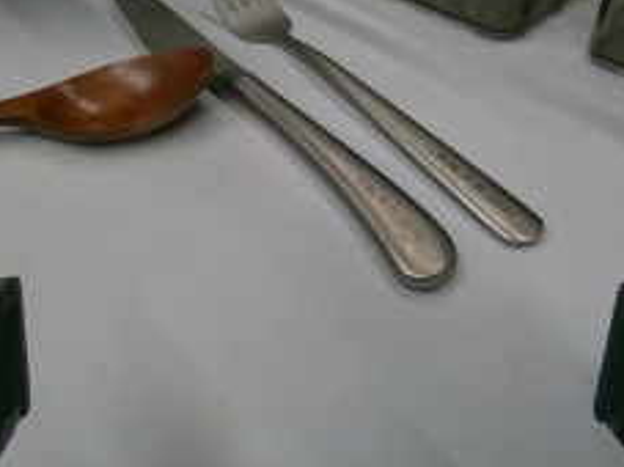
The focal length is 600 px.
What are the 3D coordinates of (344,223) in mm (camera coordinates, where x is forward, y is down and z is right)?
(173, -3, 9)

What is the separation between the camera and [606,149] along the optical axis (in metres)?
0.187

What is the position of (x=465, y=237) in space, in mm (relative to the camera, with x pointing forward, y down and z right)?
(167, 1, 41)

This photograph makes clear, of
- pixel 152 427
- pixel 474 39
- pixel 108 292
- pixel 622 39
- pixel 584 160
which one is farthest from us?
pixel 474 39

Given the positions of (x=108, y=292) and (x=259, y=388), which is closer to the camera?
(x=259, y=388)

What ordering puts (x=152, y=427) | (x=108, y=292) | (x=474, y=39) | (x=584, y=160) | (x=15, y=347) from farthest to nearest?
(x=474, y=39), (x=584, y=160), (x=108, y=292), (x=152, y=427), (x=15, y=347)

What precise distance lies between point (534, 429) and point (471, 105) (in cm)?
11.2

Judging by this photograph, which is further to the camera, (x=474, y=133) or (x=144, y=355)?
(x=474, y=133)

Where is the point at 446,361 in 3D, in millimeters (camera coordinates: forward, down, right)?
(143, 30, 31)

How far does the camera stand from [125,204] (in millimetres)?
183

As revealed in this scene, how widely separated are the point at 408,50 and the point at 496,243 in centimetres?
9.5

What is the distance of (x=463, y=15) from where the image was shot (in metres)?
0.233

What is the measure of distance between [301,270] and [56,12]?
197 millimetres

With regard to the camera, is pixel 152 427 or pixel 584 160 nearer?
pixel 152 427

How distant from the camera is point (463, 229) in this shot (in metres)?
0.170

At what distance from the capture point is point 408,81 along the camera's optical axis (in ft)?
0.710

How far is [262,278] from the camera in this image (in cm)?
16.1

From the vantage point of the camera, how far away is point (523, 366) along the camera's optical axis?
14.1cm

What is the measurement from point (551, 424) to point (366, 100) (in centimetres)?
11.9

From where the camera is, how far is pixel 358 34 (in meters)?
0.239

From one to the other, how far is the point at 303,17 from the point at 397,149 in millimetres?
90

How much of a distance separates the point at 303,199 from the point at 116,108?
0.235 feet

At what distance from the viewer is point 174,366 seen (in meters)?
0.144
